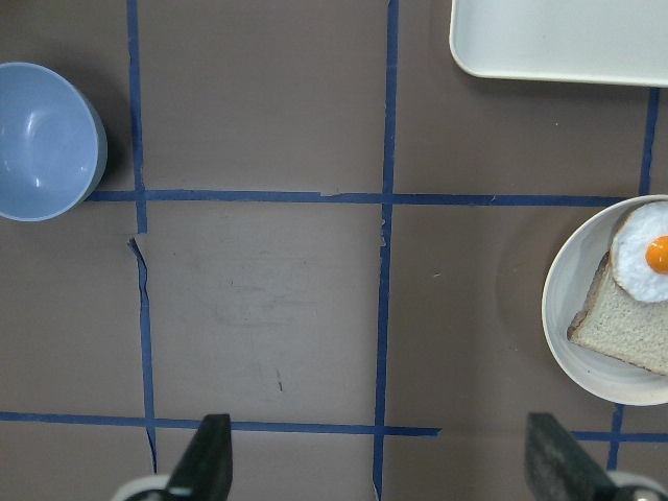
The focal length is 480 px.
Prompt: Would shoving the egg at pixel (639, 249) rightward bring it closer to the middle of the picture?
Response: no

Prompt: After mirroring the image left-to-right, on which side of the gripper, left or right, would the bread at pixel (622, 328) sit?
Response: left

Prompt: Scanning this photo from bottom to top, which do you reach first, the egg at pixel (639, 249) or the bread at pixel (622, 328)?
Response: the bread

